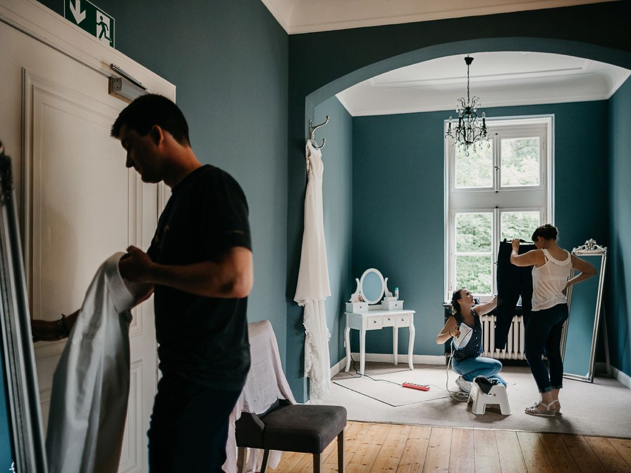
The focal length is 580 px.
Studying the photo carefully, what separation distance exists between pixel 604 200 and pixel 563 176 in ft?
1.63

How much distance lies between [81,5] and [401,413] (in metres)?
3.85

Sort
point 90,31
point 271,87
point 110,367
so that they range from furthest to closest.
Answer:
point 271,87, point 90,31, point 110,367

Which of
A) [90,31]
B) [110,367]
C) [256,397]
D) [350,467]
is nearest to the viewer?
[110,367]

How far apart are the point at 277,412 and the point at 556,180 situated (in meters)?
5.03

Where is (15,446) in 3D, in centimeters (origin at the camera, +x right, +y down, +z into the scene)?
(-67, 47, 129)

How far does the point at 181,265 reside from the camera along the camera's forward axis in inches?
55.3

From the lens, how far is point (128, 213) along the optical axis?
7.60 ft

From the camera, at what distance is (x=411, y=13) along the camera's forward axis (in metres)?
4.22

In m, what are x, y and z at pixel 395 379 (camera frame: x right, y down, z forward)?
(0.82, 1.48, 6.03)

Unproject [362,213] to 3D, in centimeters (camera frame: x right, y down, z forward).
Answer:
(57, -29, 721)

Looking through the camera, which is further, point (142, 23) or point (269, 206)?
point (269, 206)

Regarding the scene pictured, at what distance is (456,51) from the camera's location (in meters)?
4.37

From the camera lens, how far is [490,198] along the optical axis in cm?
702

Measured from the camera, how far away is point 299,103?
176 inches

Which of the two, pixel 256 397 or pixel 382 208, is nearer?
pixel 256 397

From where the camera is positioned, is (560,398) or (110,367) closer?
(110,367)

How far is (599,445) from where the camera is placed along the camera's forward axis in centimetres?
400

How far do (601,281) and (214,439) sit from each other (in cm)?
573

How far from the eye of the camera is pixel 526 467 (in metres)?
3.51

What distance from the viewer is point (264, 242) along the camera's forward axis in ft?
12.7

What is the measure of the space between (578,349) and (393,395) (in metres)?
2.26

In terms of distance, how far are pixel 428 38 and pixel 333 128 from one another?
7.18 ft
